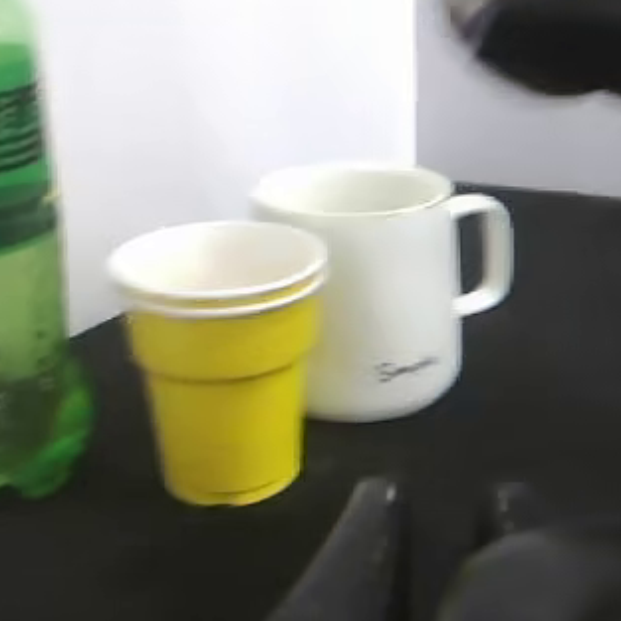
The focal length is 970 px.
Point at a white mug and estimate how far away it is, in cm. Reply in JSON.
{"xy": [385, 362], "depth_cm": 39.6}
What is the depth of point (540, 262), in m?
0.58
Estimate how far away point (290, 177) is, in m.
0.43
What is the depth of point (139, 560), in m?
0.32
